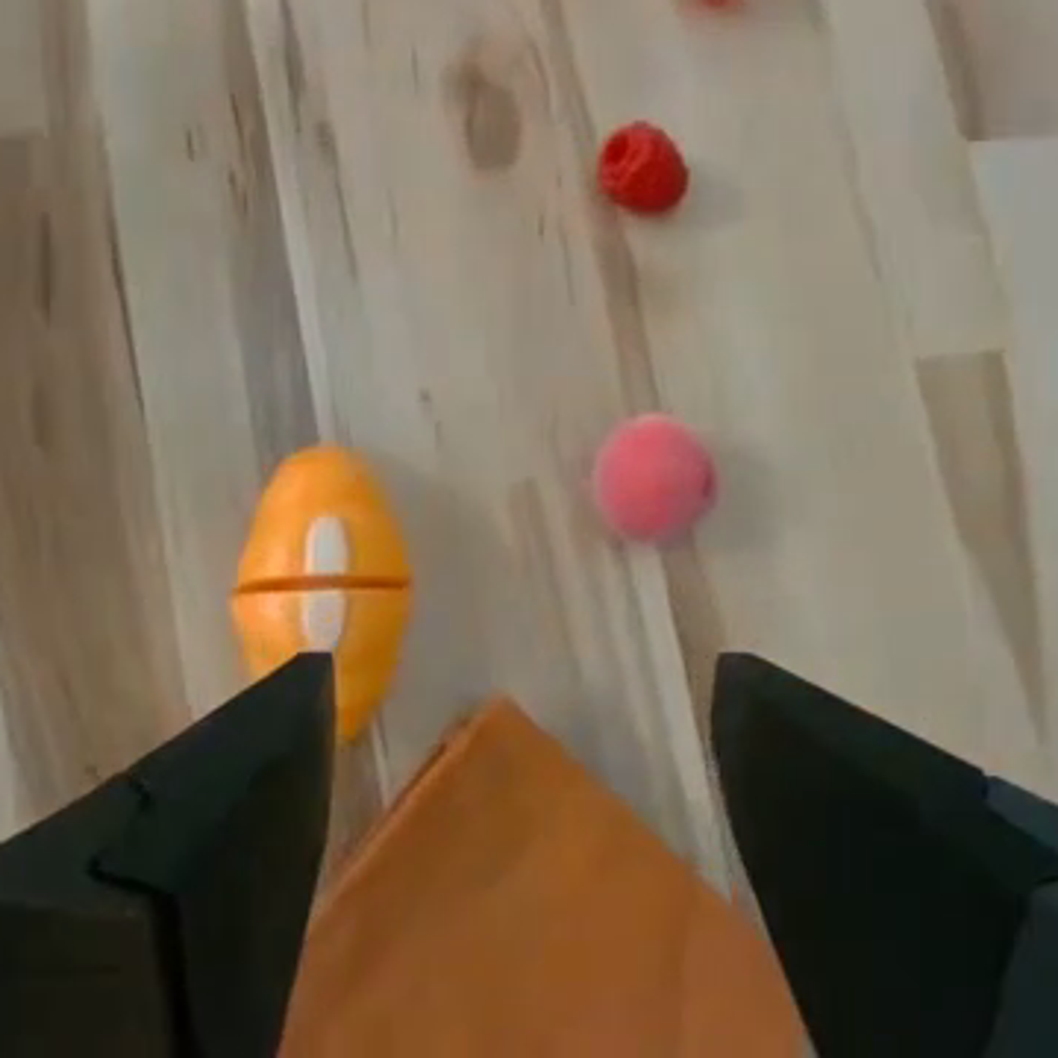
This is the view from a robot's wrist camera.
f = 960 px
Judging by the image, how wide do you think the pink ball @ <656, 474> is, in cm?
3.2 centimeters.
